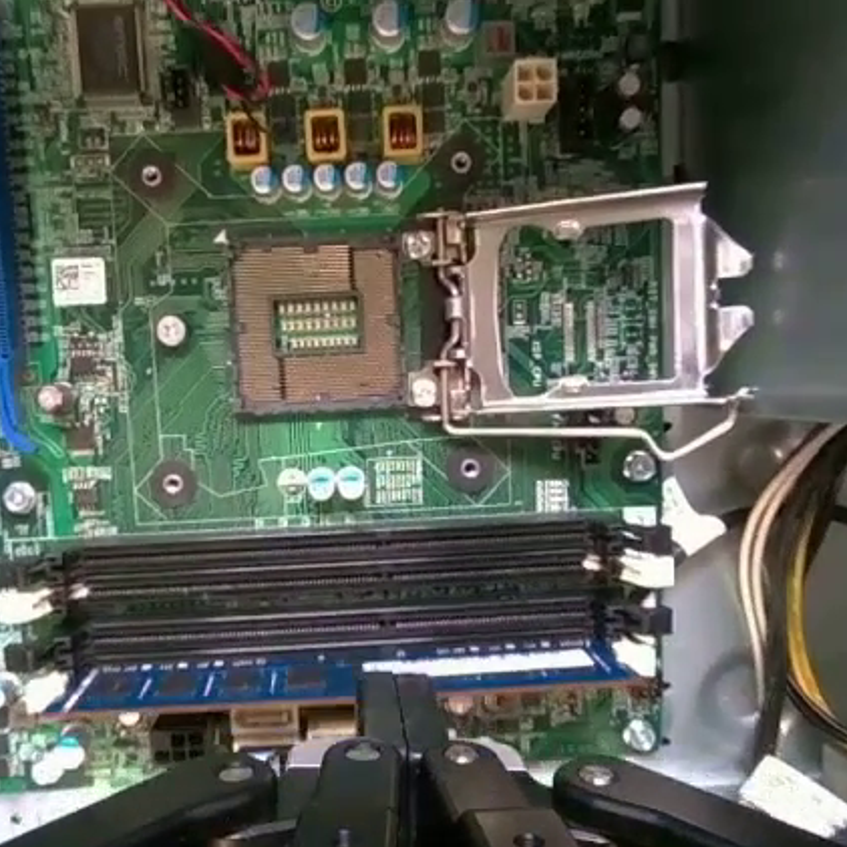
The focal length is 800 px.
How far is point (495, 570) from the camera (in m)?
0.201
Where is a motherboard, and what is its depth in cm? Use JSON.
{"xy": [155, 421], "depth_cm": 19.9}
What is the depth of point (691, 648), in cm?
22.0
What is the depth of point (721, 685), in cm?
22.2
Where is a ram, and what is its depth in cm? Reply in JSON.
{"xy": [296, 687], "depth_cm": 18.5}
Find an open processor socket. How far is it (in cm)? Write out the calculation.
Position in the image: (316, 330)
Edge pixels: (313, 244), (319, 411)
Span in the image = sqrt((319 - 313)^2 + (411 - 244)^2) = 167 px
Real span: about 4.1 cm
Distance = focal length * real span / span in the image = 800 * 4.1 / 167 = 19.6 cm
